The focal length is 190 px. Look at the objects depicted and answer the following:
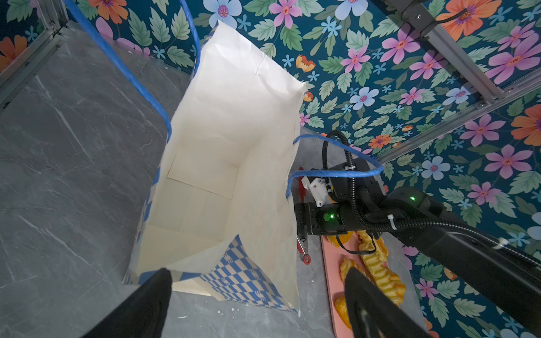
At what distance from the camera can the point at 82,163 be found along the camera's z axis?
1.136 feet

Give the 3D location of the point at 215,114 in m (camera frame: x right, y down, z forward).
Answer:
(-0.089, -0.105, 0.373)

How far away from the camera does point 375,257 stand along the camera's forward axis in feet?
1.72

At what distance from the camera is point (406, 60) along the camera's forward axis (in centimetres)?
53.7

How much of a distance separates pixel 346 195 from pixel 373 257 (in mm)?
305

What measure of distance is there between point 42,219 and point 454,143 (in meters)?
1.14

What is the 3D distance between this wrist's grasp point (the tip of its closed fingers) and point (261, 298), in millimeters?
110

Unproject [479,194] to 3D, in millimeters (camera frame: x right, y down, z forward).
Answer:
(708, 71, 604)

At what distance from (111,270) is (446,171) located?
1.01m

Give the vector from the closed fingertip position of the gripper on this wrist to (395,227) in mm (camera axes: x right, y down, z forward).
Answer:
(196, 26, 177)

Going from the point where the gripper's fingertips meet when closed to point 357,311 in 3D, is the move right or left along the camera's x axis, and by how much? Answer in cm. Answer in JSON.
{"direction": "right", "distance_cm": 4.4}

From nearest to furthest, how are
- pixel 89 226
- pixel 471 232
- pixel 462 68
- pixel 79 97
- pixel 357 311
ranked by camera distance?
pixel 357 311 < pixel 471 232 < pixel 89 226 < pixel 79 97 < pixel 462 68

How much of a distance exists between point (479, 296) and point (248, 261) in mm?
828

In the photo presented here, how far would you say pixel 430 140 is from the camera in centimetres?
74.8

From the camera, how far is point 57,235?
0.961 ft

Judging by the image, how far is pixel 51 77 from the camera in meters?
0.38

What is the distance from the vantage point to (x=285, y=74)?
27.4cm

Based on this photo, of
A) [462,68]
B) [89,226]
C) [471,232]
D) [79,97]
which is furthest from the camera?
[462,68]

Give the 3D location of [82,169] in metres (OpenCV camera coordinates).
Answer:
(-0.324, -0.002, 0.342)

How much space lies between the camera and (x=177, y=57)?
0.54 m

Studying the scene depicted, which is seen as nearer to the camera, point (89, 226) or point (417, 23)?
point (89, 226)

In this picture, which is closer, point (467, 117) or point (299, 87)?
point (299, 87)

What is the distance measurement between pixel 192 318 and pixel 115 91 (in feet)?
1.56

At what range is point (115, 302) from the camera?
29.3 centimetres

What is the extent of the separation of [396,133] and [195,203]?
82.6cm

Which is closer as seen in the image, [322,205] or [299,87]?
[299,87]

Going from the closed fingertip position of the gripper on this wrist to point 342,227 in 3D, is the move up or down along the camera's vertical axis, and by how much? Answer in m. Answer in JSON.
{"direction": "down", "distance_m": 0.051}
